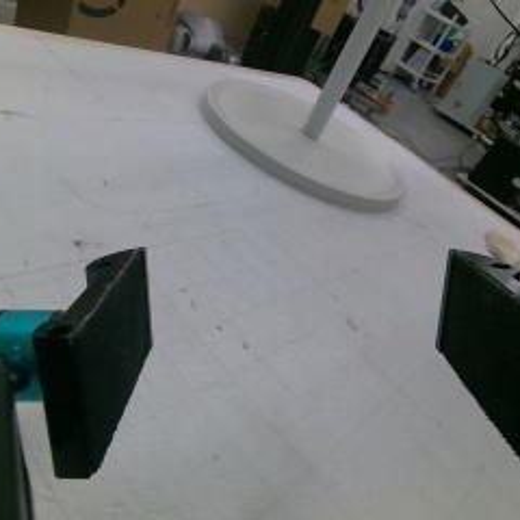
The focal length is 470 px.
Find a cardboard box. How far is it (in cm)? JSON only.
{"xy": [124, 22], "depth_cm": 172.7}
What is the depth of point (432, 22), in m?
4.22
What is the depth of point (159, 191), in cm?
27.8
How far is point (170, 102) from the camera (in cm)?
39.3
